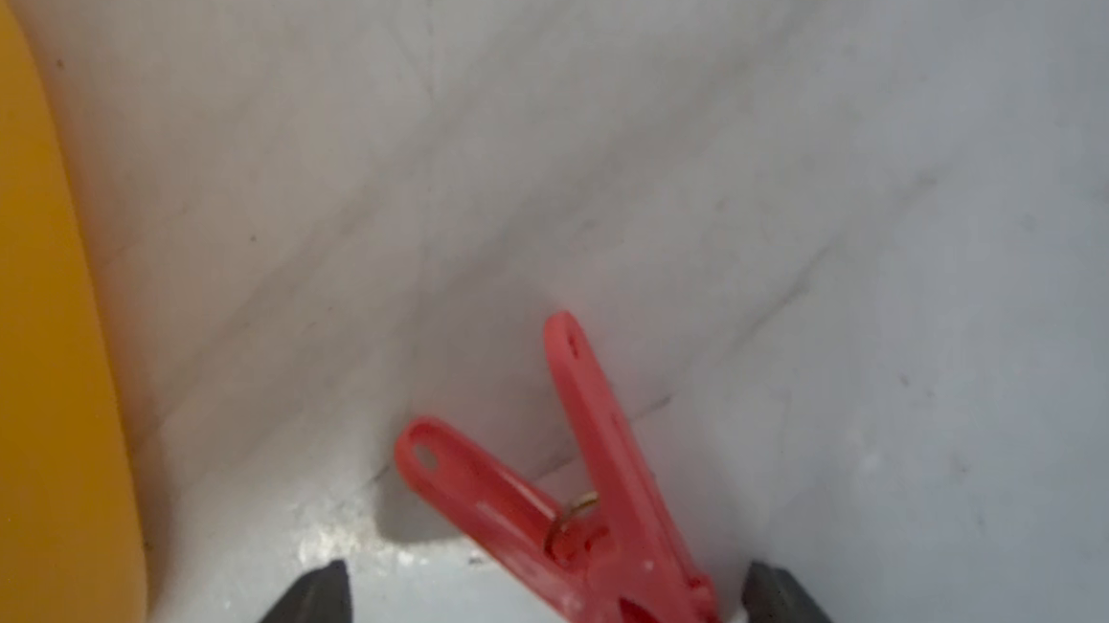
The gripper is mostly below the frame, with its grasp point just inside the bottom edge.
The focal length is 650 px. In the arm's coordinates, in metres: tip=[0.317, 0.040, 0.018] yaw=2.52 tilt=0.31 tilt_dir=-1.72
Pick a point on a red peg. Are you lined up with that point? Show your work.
Red peg: at (605, 549)
Where the gripper would land: (555, 606)
Gap right in the image ≈ 0.007 m
Gap up in the image ≈ 0.010 m
Image right, in the arm's axes = (cos(yaw), sin(yaw)) = (cos(2.52), sin(2.52)) = (-0.813, 0.582)
Image up, in the arm's axes = (-sin(yaw), cos(yaw)) = (-0.582, -0.813)
Move = gap right × image right + gap up × image up = 0.007 × (-0.813, 0.582) + 0.010 × (-0.582, -0.813) = (-0.012, -0.004) m
Goal = tip + move = (0.317, 0.040) + (-0.012, -0.004) = (0.305, 0.036) m
Length of the move = √((-0.012)² + (-0.004)²) = 0.013 m
Lined up (within 0.02 m)? 0.013 < 0.02, so yes
